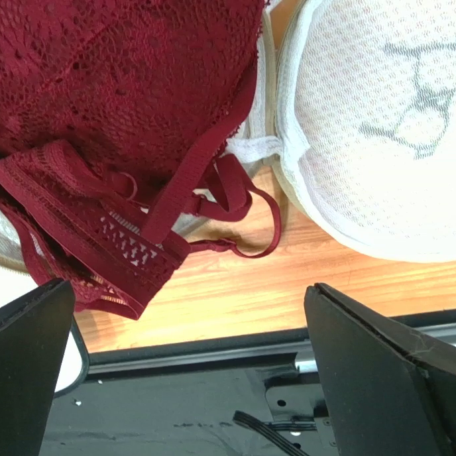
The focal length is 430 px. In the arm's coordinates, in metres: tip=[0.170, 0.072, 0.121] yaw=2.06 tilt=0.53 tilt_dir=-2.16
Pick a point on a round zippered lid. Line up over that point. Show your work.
Round zippered lid: at (427, 119)
Going straight down, the gripper lands at: (223, 220)
Gap right in the image ≈ 0.091 m
Gap up in the image ≈ 0.042 m
Image right, in the arm's axes = (cos(yaw), sin(yaw)) = (cos(2.06), sin(2.06)) = (-0.470, 0.883)
Image up, in the arm's axes = (-sin(yaw), cos(yaw)) = (-0.883, -0.470)
Move = gap right × image right + gap up × image up = 0.091 × (-0.470, 0.883) + 0.042 × (-0.883, -0.470) = (-0.080, 0.061) m
New position = tip + move = (0.170, 0.072) + (-0.080, 0.061) = (0.090, 0.133) m
Distance to move = √((-0.080)² + 0.061²) = 0.101 m
Lined up to begin with (within 0.02 m)? 0.101 ≥ 0.02, so no
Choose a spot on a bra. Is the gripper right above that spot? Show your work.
Bra: at (98, 89)
Going straight down, the gripper lands at: (223, 220)
Gap right in the image ≈ -0.033 m
Gap up in the image ≈ 0.064 m
Image right, in the arm's axes = (cos(yaw), sin(yaw)) = (cos(2.06), sin(2.06)) = (-0.470, 0.883)
Image up, in the arm's axes = (-sin(yaw), cos(yaw)) = (-0.883, -0.470)
Move = gap right × image right + gap up × image up = -0.033 × (-0.470, 0.883) + 0.064 × (-0.883, -0.470) = (-0.041, -0.059) m
New position = tip + move = (0.170, 0.072) + (-0.041, -0.059) = (0.129, 0.013) m
Distance to move = √((-0.041)² + (-0.059)²) = 0.072 m
Lined up (within 0.02 m)? 0.072 ≥ 0.02, so no
